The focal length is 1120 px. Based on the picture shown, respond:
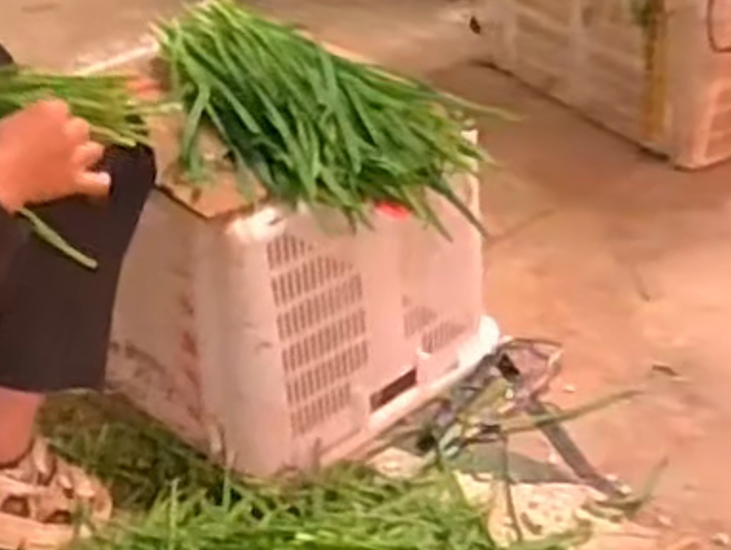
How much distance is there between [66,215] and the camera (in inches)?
46.47

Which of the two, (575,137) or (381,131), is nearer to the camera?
(381,131)

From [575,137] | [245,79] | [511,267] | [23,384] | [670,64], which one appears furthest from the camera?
[575,137]

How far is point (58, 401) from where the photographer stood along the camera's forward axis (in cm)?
152.6

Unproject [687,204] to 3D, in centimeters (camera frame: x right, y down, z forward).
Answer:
(57.5, -12.5, 205.0)

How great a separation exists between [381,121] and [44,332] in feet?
1.466

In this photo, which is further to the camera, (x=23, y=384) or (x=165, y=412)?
(x=165, y=412)

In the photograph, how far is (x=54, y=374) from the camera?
1223 mm

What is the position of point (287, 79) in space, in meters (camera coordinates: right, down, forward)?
(-0.094, -0.233, 1.355)

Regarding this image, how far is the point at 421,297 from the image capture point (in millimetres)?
1561

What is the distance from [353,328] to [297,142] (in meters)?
0.253

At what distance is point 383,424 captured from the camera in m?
1.474

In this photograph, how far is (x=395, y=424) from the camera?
1476 mm

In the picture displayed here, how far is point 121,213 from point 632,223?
1072 millimetres

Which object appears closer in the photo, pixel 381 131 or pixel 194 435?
pixel 381 131

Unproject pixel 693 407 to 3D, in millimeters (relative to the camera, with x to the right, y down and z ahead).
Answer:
(438, 177, 1516)

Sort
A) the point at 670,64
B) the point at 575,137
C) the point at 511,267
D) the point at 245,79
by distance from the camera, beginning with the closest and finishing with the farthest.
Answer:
the point at 245,79 < the point at 511,267 < the point at 670,64 < the point at 575,137

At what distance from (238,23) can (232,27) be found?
0.73 inches

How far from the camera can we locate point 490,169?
2.089 m

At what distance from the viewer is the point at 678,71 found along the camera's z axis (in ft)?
6.607

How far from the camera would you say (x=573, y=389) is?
60.97 inches

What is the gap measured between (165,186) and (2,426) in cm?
32.2

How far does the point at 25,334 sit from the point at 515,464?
628 millimetres
